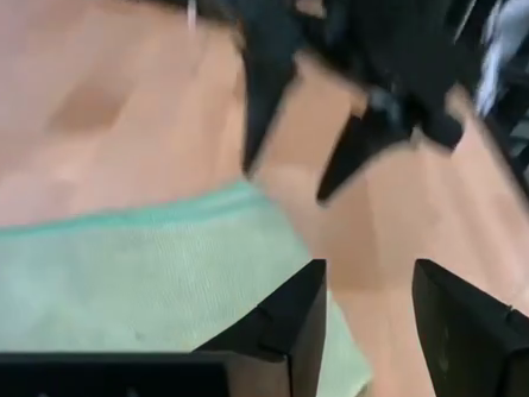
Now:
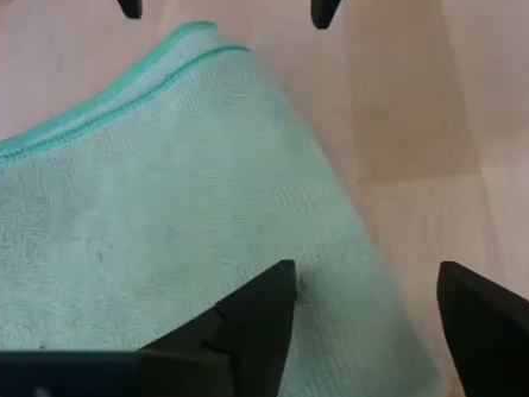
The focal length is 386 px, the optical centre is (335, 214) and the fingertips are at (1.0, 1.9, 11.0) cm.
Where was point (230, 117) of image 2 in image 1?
[268, 235]
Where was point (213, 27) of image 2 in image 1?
[259, 189]
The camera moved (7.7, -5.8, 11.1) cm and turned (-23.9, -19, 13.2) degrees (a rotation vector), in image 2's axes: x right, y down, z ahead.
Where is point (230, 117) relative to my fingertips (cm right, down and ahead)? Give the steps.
In image 1: (268, 235)
Lens distortion: small
With the camera's turn undone = (268, 235) rotated by (23.9, 19, -13.2) degrees = (385, 68)
Parallax in x = 385 - 230 = 155 px
Pixels from centre = 385 - 335 = 50 px
Depth = (focal length * move right - pixels from centre * move ahead) / parallax = (386 * 7.7 - 50 * 11.1) / 155 = (2972.2 - 555) / 155 = 2417.2 / 155 = 15.6 cm
Right of the camera = (x - centre x) * depth / focal length = (230 - 335) * 15.6 / 386 = -4.2 cm
Down from the camera = (y - centre y) * depth / focal length = (117 - 214) * 15.6 / 386 = -3.9 cm
Offset = (right, down, depth) - fingertips = (-4.2, -3.9, 15.6) - (1.0, 1.9, 11.0) = (-5.2, -5.8, 4.6) cm
Between the fingers? no
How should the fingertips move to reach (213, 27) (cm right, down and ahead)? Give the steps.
In image 1: (259, 189)
Lens distortion: small
With the camera's turn undone = (259, 189) rotated by (23.9, 19, -13.2) degrees = (363, 19)
Parallax in x = 363 - 213 = 150 px
Pixels from centre = 363 - 335 = 28 px
Depth = (focal length * move right - pixels from centre * move ahead) / parallax = (386 * 7.7 - 28 * 11.1) / 150 = (2972.2 - 310.8) / 150 = 2661.4 / 150 = 17.7 cm
Right of the camera = (x - centre x) * depth / focal length = (213 - 335) * 17.7 / 386 = -5.6 cm
Down from the camera = (y - centre y) * depth / focal length = (27 - 214) * 17.7 / 386 = -8.6 cm
Offset = (right, down, depth) - fingertips = (-5.6, -8.6, 17.7) - (1.0, 1.9, 11.0) = (-6.6, -10.5, 6.7) cm
Between the fingers? no
